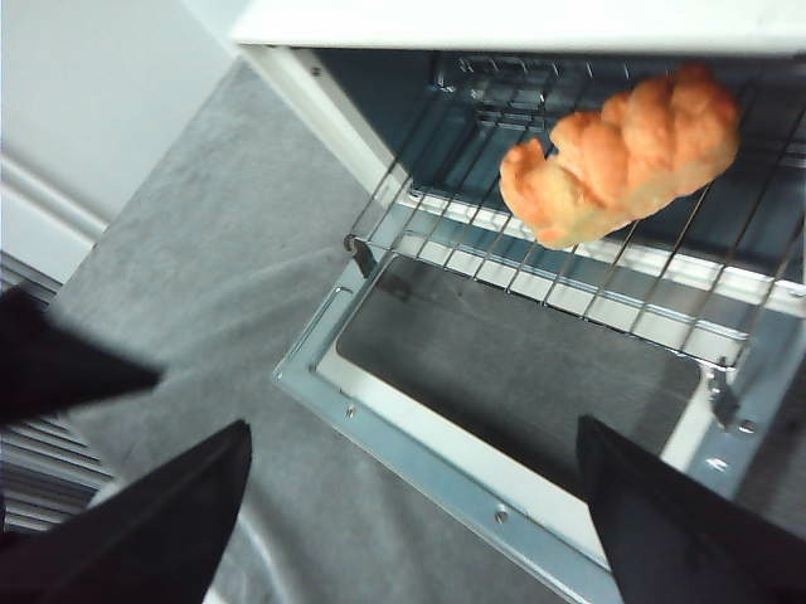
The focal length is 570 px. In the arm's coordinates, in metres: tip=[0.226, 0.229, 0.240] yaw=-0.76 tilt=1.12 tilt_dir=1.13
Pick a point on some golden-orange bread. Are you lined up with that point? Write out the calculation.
Golden-orange bread: at (661, 137)
Where the gripper would land, going straight down: (655, 600)
Offset right in the image ≈ 0.070 m
Offset up in the image ≈ 0.151 m
Image right, in the arm's axes = (cos(yaw), sin(yaw)) = (cos(-0.76), sin(-0.76)) = (0.725, -0.689)
Image up, in the arm's axes = (-sin(yaw), cos(yaw)) = (0.689, 0.725)
Move = offset right × image right + offset up × image up = 0.070 × (0.725, -0.689) + 0.151 × (0.689, 0.725) = (0.155, 0.061) m
Target = tip + move = (0.226, 0.229) + (0.155, 0.061) = (0.381, 0.290) m
Length of the move = √(0.155² + 0.061²) = 0.167 m
Lined up (within 0.02 m)? 0.167 ≥ 0.02, so no
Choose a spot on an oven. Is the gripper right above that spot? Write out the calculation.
Oven: at (457, 351)
Where the gripper would land, going straight down: (655, 600)
Offset right in the image ≈ -0.088 m
Offset up in the image ≈ 0.158 m
Image right, in the arm's axes = (cos(yaw), sin(yaw)) = (cos(-0.76), sin(-0.76)) = (0.725, -0.689)
Image up, in the arm's axes = (-sin(yaw), cos(yaw)) = (0.689, 0.725)
Move = offset right × image right + offset up × image up = -0.088 × (0.725, -0.689) + 0.158 × (0.689, 0.725) = (0.045, 0.175) m
Target = tip + move = (0.226, 0.229) + (0.045, 0.175) = (0.271, 0.404) m
Length of the move = √(0.045² + 0.175²) = 0.181 m
Lined up (within 0.02 m)? 0.181 ≥ 0.02, so no
